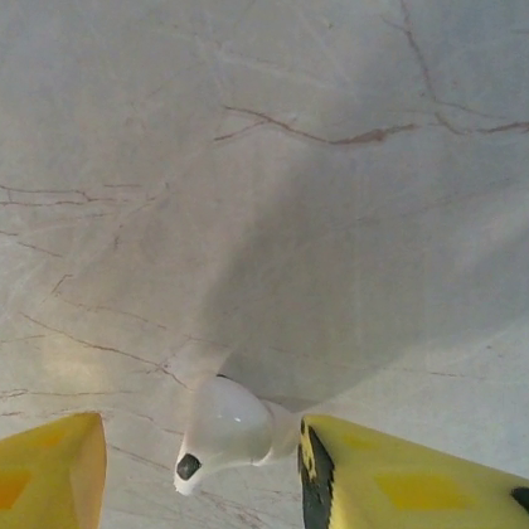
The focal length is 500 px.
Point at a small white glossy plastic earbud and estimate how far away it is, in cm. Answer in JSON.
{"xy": [234, 428], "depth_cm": 9.0}
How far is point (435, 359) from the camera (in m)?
0.10
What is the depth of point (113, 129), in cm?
7.7
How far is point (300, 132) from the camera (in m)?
0.08
